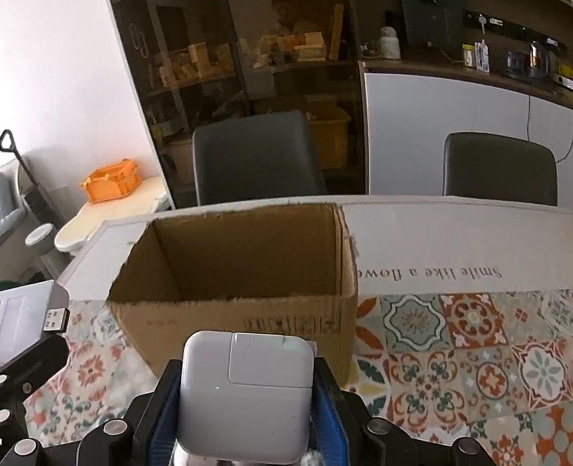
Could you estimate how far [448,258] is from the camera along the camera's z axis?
48.9 cm

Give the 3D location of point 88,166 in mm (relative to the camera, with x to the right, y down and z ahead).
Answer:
(-1178, -458, 1632)

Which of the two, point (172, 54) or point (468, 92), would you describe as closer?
point (468, 92)

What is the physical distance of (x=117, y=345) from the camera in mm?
401

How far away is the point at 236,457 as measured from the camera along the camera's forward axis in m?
0.08

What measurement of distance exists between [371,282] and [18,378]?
446 mm

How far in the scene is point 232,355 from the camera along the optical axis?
91 millimetres

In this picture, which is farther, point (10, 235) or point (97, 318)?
point (10, 235)

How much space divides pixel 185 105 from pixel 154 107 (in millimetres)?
132

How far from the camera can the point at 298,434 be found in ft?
0.27

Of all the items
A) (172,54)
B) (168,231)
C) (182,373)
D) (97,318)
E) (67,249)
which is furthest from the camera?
(67,249)

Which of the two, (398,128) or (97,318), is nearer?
(97,318)

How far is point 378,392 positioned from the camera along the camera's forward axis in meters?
0.31

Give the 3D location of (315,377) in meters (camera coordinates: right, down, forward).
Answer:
(0.010, 0.046, 0.095)

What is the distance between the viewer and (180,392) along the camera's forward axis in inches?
3.34

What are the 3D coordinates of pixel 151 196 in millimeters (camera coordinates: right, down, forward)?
(-645, -194, 1434)

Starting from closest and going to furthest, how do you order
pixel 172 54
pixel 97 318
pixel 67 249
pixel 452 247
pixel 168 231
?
pixel 168 231 → pixel 97 318 → pixel 452 247 → pixel 172 54 → pixel 67 249

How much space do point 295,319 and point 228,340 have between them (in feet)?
0.53

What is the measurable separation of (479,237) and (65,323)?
2.065 feet

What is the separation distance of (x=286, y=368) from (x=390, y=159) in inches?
43.03

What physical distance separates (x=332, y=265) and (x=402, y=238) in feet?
0.68

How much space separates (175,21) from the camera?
0.96 meters

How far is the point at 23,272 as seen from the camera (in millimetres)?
1560
